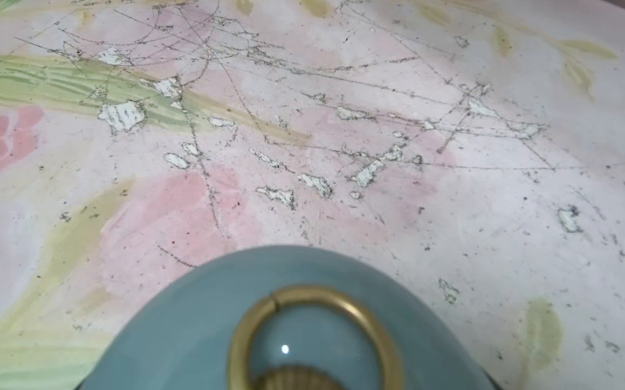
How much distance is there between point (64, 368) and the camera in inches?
5.44

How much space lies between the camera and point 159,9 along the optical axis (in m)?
0.24

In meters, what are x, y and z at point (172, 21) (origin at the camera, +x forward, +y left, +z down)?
(0.234, 0.097, -0.113)

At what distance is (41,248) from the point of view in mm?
159

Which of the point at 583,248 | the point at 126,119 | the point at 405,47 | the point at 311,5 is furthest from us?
the point at 311,5

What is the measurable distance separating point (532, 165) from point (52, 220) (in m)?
0.23

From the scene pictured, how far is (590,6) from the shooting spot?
23.6cm

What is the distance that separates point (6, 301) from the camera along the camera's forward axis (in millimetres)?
149

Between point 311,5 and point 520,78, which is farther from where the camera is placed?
point 311,5

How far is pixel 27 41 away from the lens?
225 millimetres

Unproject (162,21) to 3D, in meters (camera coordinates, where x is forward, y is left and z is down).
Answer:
(0.234, 0.105, -0.113)

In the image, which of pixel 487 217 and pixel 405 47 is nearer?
pixel 487 217

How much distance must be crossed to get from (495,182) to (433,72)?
7.0 centimetres

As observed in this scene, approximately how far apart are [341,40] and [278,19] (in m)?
0.05

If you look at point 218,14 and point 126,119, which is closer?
point 126,119

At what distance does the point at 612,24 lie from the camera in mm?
229

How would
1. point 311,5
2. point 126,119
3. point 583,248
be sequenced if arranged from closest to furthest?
point 583,248, point 126,119, point 311,5

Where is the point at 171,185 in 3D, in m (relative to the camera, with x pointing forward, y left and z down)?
(0.175, 0.071, -0.005)

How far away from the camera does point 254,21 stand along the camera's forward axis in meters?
0.23

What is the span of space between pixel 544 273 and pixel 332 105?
11.9cm

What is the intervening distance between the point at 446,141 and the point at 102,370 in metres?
0.17

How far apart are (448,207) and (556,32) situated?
0.461ft

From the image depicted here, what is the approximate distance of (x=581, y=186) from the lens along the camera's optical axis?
0.584 ft
